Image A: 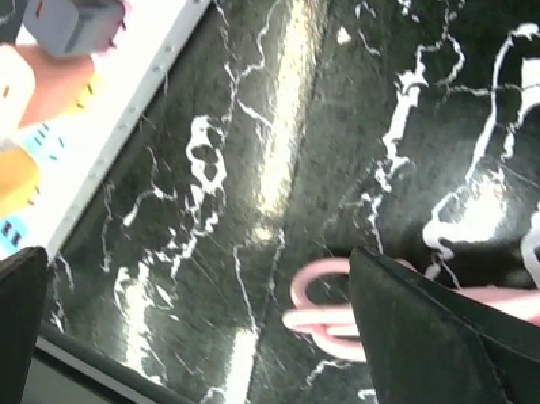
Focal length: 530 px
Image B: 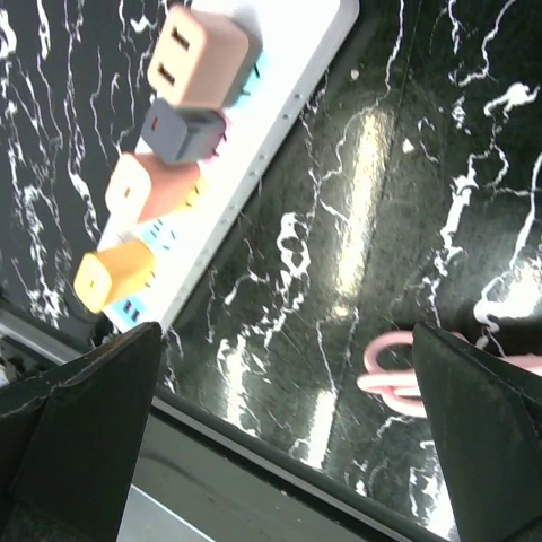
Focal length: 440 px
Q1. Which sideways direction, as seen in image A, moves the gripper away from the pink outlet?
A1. right

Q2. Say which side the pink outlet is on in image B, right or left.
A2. left

